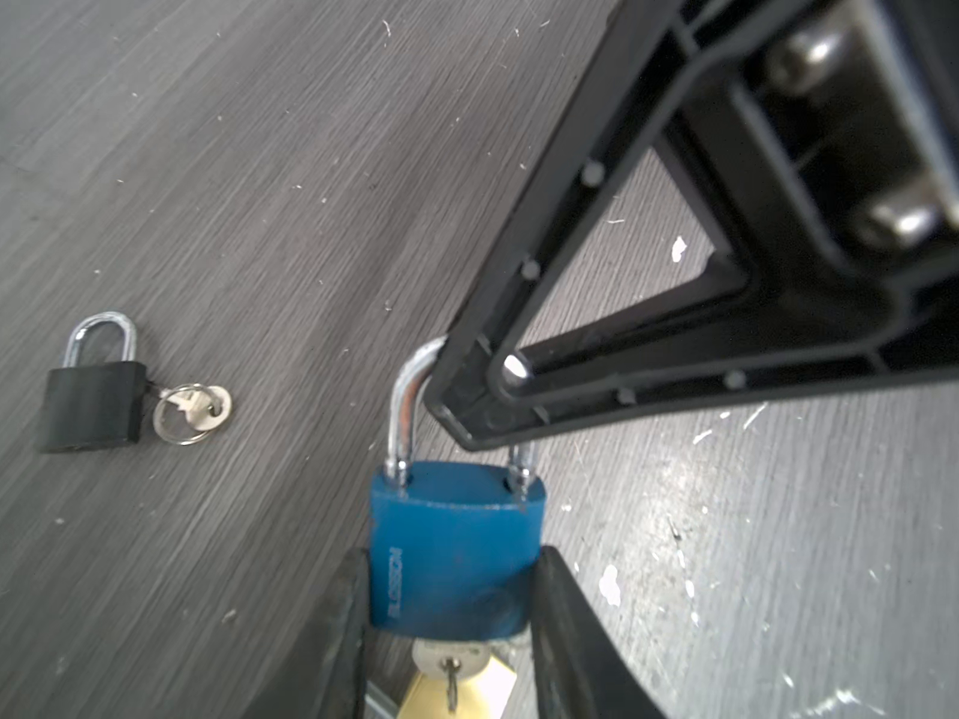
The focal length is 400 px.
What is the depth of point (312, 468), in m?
0.15
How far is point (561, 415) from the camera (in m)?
0.07
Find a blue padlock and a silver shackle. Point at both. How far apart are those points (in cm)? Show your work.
Blue padlock: at (454, 535), depth ≈ 8.6 cm
Silver shackle: at (106, 318), depth ≈ 16.0 cm
Gap in the image plane ≈ 14.6 cm
Depth gap = 16.0 - 8.6 = 7.4 cm
Straight-line distance = sqrt(gap in the image plane^2 + depth gap^2) = sqrt(14.6^2 + 7.4^2) = 16.4 cm
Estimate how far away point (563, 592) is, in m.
0.08
